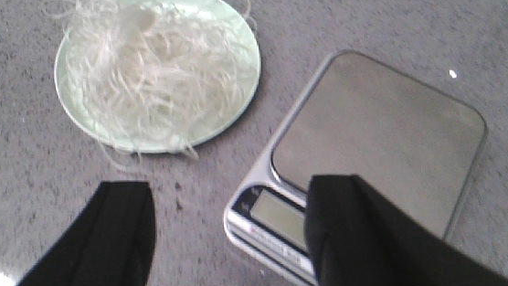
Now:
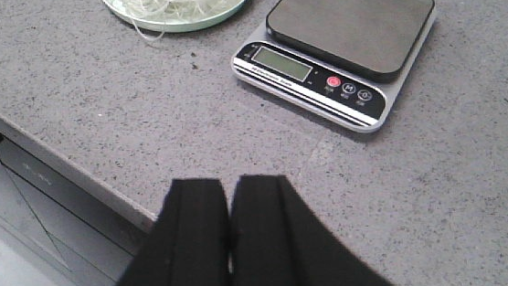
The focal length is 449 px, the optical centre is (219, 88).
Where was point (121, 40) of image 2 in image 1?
[87, 161]
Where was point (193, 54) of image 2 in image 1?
[177, 185]
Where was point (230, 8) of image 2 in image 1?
[226, 122]
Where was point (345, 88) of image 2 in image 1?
hidden
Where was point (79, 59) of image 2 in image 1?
[35, 194]
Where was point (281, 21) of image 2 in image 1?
[290, 160]
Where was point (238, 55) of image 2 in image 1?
[233, 206]
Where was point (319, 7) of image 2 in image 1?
[339, 136]
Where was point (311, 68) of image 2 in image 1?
hidden
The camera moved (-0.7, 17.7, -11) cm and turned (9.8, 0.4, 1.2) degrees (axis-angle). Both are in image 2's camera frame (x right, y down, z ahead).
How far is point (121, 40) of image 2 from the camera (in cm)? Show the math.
In image 1: (87, 161)
Lens distortion: small
With the camera's turn undone = (87, 161) rotated by (-9.8, -0.4, -1.2) degrees = (80, 246)
Parallax in y = 246 - 40 = 206 px
Pixels from centre = 246 - 88 = 158 px
Depth = (focal length * move down - pixels from centre * move ahead) / parallax = (449 * 17.7 - 158 * (-11)) / 206 = (7947.3 - (-1738)) / 206 = 9685.3 / 206 = 47.0 cm
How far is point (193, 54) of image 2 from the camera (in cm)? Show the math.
In image 1: (177, 185)
Lens distortion: small
With the camera's turn undone = (177, 185) rotated by (-9.8, -0.4, -1.2) degrees = (174, 270)
Parallax in y = 270 - 54 = 216 px
Pixels from centre = 270 - 88 = 182 px
Depth = (focal length * move down - pixels from centre * move ahead) / parallax = (449 * 17.7 - 182 * (-11)) / 216 = (7947.3 - (-2002)) / 216 = 9949.3 / 216 = 46.1 cm
